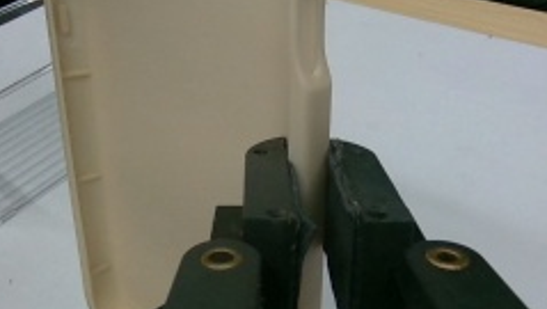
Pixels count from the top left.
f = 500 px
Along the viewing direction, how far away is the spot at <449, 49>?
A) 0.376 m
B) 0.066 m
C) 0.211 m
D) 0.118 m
A)
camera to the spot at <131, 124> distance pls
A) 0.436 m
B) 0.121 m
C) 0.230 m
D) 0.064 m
B)
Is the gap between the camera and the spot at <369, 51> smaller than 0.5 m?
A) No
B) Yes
B)
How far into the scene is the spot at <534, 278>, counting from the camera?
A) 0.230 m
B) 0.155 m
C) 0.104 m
A)
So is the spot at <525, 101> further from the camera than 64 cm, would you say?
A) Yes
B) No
B)
